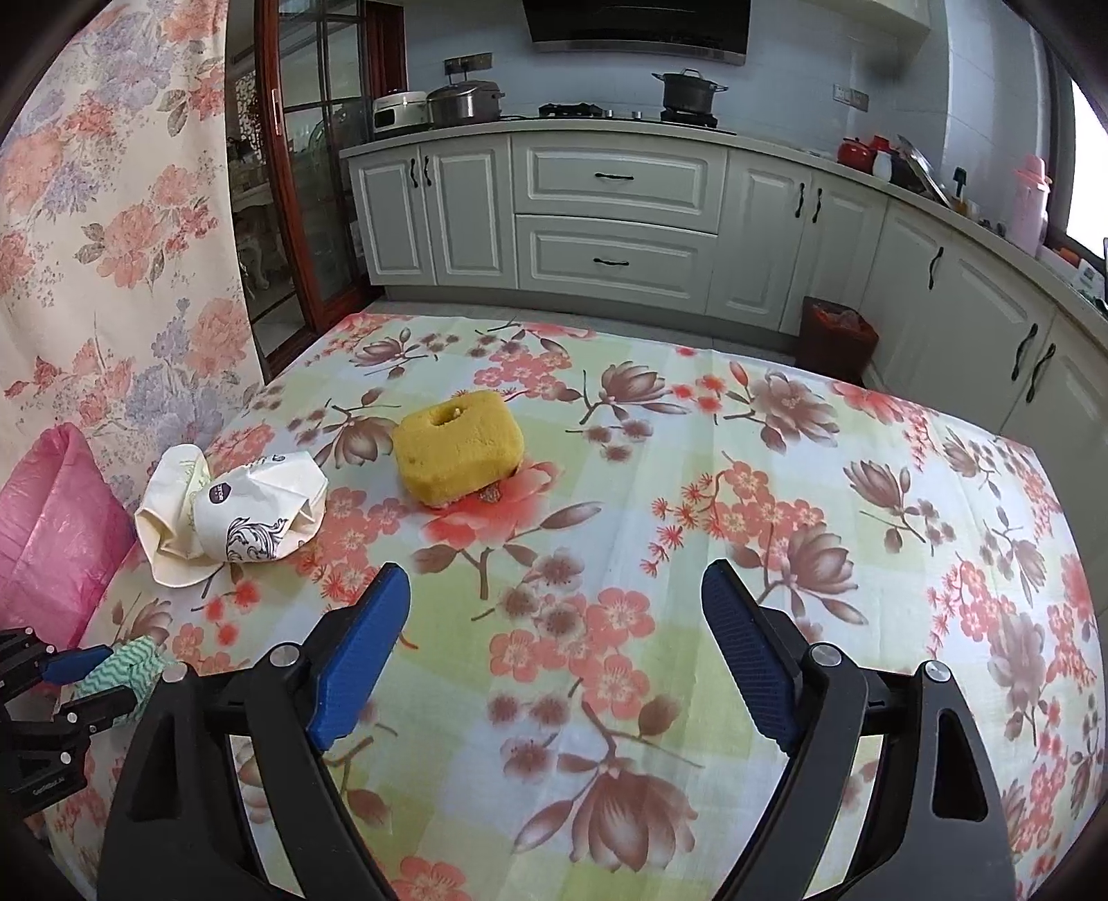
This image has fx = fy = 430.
From the lens, the yellow sponge is about 0.218 m away.
The span of the yellow sponge from edge to edge is 0.067 m.
